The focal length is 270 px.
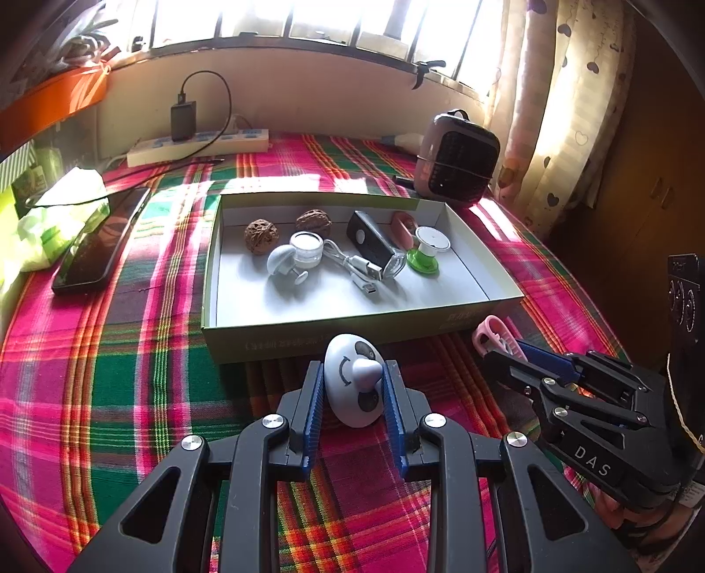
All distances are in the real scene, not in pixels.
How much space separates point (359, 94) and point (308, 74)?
4.79 inches

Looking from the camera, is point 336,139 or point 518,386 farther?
point 336,139

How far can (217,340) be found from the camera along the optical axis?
4.99 inches

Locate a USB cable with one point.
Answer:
[357,269]

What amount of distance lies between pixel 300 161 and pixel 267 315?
30.7 cm

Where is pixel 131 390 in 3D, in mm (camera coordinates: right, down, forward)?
(-134, 55, 118)

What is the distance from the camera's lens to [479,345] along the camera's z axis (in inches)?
6.54

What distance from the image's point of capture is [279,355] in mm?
153

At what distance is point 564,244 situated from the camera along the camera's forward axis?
793 mm

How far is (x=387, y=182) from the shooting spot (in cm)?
37.4

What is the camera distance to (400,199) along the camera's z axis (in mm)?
269

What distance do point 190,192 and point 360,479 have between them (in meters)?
0.330

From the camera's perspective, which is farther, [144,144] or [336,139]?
[336,139]

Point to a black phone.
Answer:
(99,240)

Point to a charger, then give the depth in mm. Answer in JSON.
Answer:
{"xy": [183, 121], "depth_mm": 306}

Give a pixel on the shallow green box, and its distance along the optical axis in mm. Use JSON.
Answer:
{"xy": [309, 342], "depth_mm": 151}

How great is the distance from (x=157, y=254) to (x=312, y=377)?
0.192m

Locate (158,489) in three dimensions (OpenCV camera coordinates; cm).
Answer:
(-5.0, 4.9, 4.3)

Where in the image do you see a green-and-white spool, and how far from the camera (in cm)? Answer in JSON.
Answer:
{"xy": [425, 251], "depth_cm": 23.6}

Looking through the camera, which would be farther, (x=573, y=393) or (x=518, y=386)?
(x=518, y=386)

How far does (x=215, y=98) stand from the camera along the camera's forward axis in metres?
0.369

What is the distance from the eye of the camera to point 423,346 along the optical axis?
19.1 cm

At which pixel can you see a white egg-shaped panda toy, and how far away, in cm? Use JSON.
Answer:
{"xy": [353, 386], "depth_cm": 11.2}
